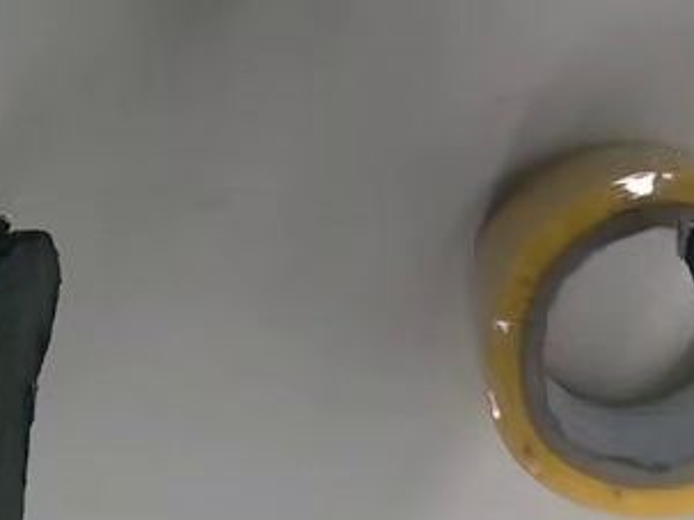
What is the distance between the surface at (511,170) and the surface at (534,314), measured point to point?
A. 1.5 inches B. 0.8 inches
B. 0.8 inches
Estimate the distance from the camera to the surface at (576,278).
A. 11.5 inches B. 5.0 inches C. 7.6 inches D. 3.3 inches
B. 5.0 inches
Taking depth into account, what's the distance between the surface at (429,113) and the surface at (576,278)?
A. 3.1 inches B. 0.8 inches C. 1.2 inches D. 2.0 inches
C. 1.2 inches
From where this photo was taken, how far away is the surface at (431,120)?
A. 4.8 inches B. 3.1 inches
A. 4.8 inches
Let me know the depth of the surface at (669,443).
A. 2.4 inches B. 5.1 inches
B. 5.1 inches
Estimate the distance from the camera to the surface at (511,170).
A. 4.9 inches B. 10.3 inches C. 21.8 inches D. 46.3 inches
A. 4.9 inches
